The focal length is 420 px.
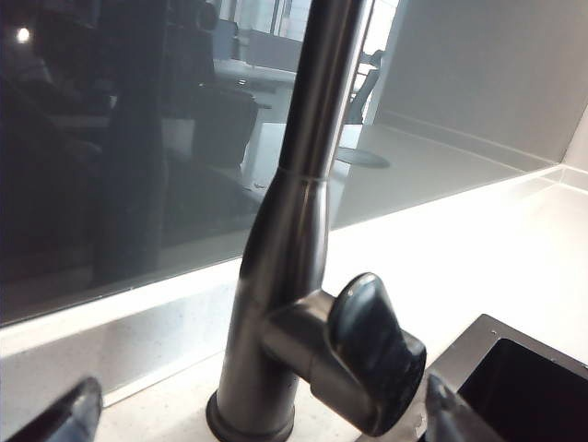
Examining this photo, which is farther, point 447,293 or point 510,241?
point 510,241

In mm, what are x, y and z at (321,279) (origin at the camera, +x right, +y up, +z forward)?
(13, -27, 195)

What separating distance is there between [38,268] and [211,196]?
9.6 cm

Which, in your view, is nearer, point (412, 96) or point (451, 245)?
point (412, 96)

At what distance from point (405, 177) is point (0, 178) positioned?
1.277 feet

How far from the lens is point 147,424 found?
227 millimetres

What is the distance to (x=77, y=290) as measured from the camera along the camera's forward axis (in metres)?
0.21

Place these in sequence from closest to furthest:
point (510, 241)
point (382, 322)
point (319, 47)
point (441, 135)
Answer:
point (382, 322) → point (319, 47) → point (441, 135) → point (510, 241)

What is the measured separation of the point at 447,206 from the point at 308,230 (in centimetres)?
41.7

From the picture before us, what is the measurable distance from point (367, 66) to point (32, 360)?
299mm

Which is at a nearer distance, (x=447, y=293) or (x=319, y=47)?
(x=319, y=47)

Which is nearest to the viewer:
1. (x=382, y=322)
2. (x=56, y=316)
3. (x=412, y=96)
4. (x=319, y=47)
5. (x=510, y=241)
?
(x=382, y=322)

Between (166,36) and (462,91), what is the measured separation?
39.7 centimetres

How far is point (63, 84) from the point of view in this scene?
0.17m

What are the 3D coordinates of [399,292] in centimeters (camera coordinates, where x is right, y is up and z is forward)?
(10.4, -7.1, 41.2)

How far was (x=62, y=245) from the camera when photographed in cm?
19.9

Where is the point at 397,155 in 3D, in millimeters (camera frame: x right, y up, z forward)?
(109, 69, 437)

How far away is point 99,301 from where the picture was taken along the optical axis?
0.714 feet

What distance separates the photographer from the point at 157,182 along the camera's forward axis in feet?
0.73

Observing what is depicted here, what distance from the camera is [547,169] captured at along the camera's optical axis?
1.02 meters

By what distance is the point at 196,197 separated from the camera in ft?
0.81

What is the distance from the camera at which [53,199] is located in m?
0.19

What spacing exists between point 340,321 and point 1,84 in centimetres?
15.3
